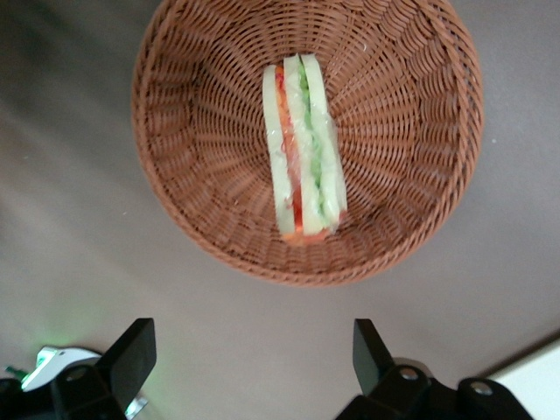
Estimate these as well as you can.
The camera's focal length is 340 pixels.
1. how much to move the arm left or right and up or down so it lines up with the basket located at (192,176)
8.1 cm to the left, then 5.9 cm up
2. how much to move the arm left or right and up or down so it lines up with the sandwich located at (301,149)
2.7 cm to the right, then 8.5 cm up
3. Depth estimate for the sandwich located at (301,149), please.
25.2 cm
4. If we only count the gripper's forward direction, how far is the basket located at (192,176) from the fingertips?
20.5 cm
